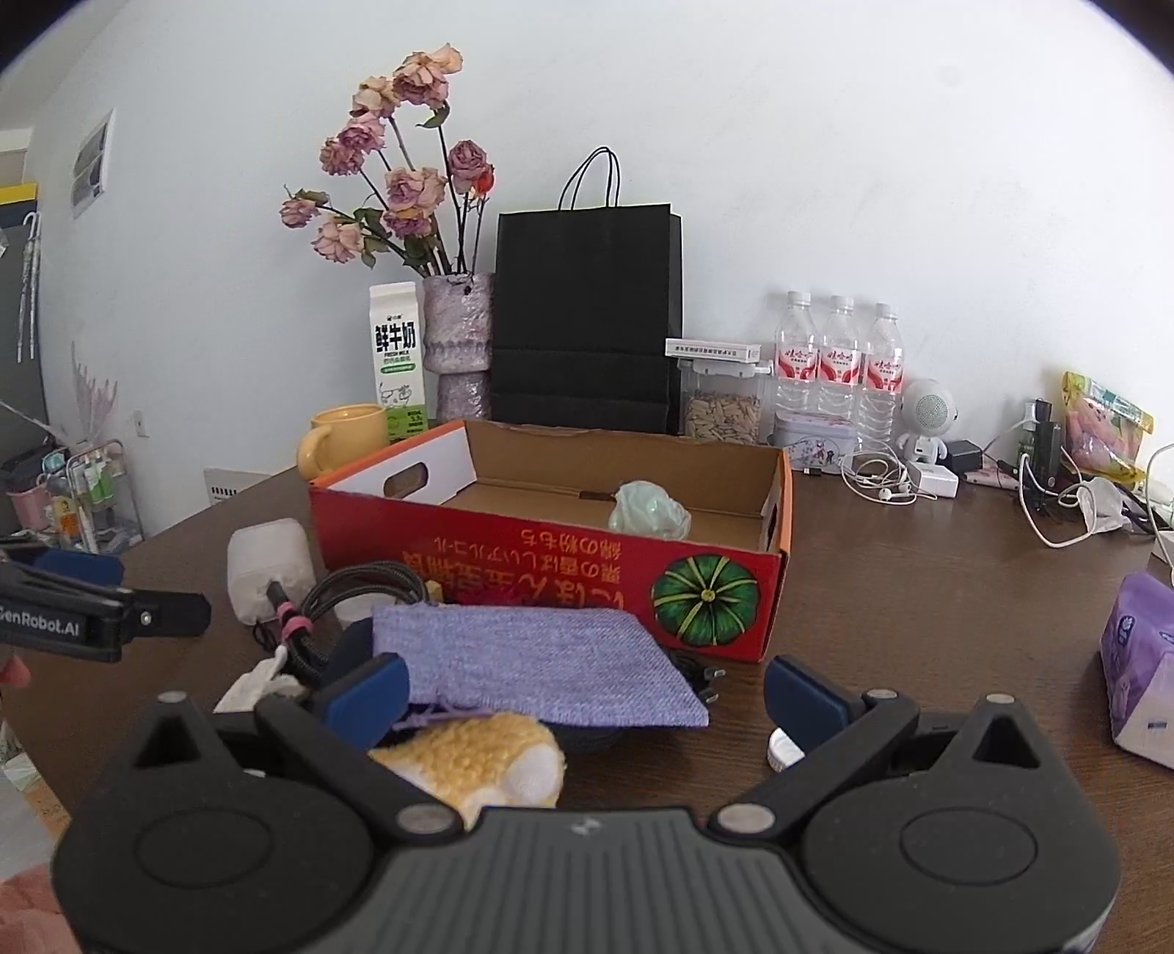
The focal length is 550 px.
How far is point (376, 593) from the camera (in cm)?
31.6
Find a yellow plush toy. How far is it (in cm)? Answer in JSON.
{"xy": [476, 755], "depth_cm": 16.7}
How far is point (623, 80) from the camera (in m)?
0.616
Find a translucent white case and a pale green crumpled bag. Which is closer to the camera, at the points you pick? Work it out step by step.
Translucent white case: at (268, 561), depth ≈ 31.8 cm
Pale green crumpled bag: at (649, 508), depth ≈ 37.2 cm
Comparison: 31.8 < 37.2
Answer: translucent white case
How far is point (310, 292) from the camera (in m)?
0.911
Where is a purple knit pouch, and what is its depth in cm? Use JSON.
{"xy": [544, 660], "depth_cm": 24.3}
